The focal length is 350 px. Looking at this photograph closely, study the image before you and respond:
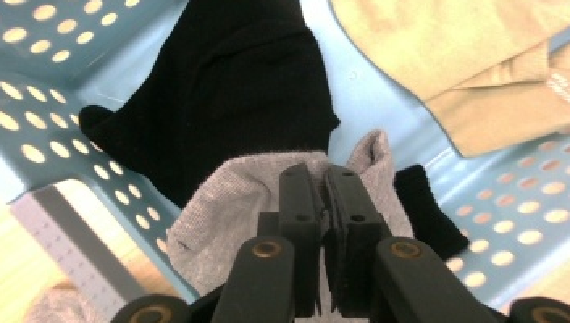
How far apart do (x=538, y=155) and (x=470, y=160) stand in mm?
34

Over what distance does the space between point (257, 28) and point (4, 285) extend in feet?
0.674

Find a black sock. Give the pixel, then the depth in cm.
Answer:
(223, 91), 18.4 cm

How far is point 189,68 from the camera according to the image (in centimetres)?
18.1

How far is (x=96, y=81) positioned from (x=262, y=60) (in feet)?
0.309

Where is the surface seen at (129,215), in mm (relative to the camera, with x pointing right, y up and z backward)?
(-71, -25, -160)

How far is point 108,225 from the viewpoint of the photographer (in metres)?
0.201

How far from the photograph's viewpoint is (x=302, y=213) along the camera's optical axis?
0.269 feet

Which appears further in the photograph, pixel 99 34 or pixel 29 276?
pixel 29 276

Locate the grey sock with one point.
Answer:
(238,220)

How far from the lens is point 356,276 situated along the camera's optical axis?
8.0 centimetres

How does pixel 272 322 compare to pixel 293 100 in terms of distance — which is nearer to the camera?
pixel 272 322

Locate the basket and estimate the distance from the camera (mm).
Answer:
(12, 83), 147 mm

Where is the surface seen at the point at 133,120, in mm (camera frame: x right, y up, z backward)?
(-75, 20, -173)

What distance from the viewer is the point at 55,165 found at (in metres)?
0.137

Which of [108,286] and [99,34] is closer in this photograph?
[108,286]

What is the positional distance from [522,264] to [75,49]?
226 millimetres

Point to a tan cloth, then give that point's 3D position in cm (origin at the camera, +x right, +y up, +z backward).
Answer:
(464,50), at (10.1, 6.2, -19.9)

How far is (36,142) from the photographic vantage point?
0.136 meters

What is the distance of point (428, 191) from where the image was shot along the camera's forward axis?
0.671 feet

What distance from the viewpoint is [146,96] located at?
0.177m
